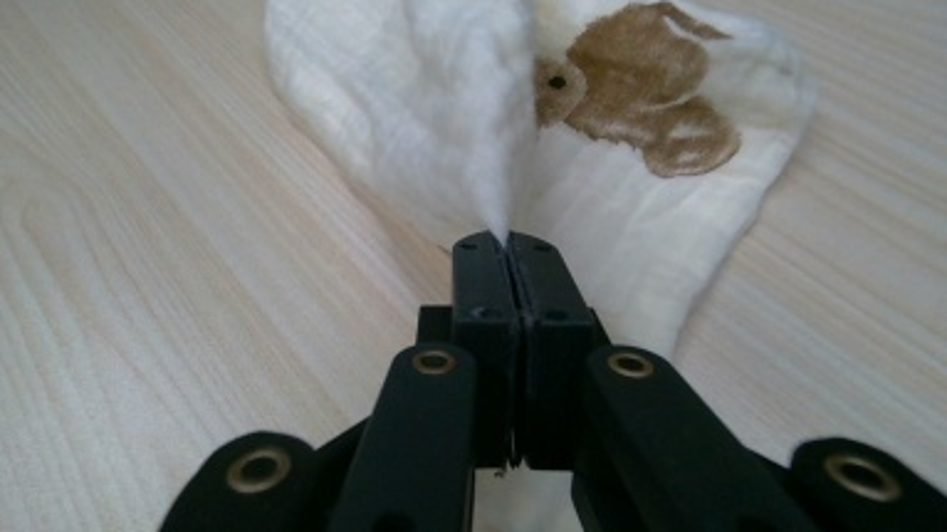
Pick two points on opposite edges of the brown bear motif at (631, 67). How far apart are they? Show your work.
True span ≈ 4.2 cm
Endpoints: (625, 6), (639, 146)
Apparent span = sqrt((639 - 625)^2 + (146 - 6)^2) = 141 px
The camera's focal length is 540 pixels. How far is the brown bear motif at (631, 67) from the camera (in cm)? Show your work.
Depth = focal length * true span / apparent span = 540 * 4.2 / 141 = 16.1 cm
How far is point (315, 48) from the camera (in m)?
0.183
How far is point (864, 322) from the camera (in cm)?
13.8
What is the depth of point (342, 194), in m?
0.167
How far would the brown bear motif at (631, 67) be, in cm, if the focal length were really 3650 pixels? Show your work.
Depth = focal length * true span / apparent span = 3650 * 4.2 / 141 = 108.7 cm
